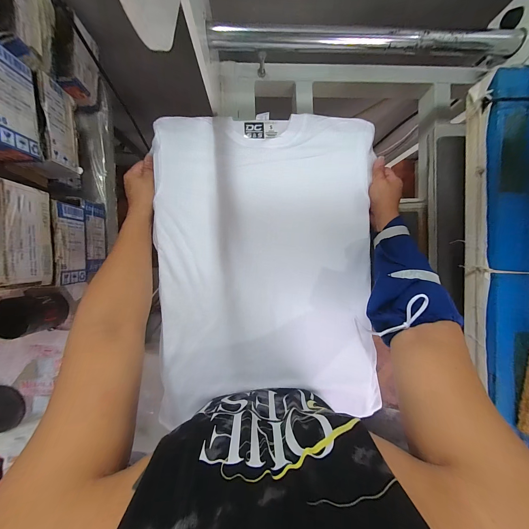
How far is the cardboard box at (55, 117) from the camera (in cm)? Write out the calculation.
Edge pixels: (51, 78), (51, 174)
Physical size ≈ 17.8 cm
Size in pixels = 174 - 78 = 96 px
Focal length ≈ 230 px
Distance from the camera = focal length × physical size / size in pixels = 230 × 17.8 / 96 = 42.6 cm
